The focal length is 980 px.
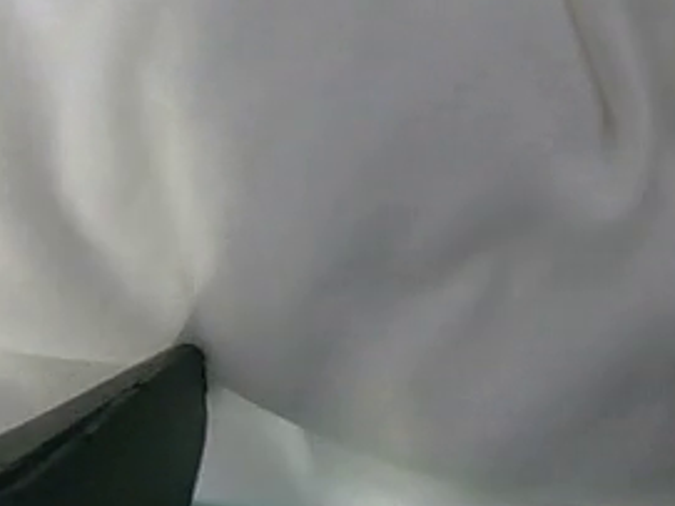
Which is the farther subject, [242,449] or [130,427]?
[242,449]

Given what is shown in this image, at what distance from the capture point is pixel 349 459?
0.148 metres

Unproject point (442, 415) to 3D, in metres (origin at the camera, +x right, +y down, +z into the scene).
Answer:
(0.015, 0.023, 0.136)

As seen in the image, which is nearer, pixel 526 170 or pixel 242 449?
pixel 526 170

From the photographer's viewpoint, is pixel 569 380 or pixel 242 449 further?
pixel 242 449

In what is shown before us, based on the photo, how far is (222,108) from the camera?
0.131 metres

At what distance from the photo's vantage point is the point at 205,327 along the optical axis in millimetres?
141

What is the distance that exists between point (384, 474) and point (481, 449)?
0.018m

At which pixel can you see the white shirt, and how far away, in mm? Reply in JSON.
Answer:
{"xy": [300, 36], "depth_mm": 127}

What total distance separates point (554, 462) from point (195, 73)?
0.072 meters

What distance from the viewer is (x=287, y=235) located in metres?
0.133

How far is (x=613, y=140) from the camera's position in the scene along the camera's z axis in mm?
126

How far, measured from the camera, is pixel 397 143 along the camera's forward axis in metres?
0.128

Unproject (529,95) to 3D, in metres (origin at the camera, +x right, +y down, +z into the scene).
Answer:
(0.025, -0.020, 0.125)

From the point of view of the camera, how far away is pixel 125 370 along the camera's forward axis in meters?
0.145

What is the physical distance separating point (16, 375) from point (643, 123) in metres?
0.097

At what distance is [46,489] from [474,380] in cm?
5.7

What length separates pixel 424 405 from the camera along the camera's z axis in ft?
0.448
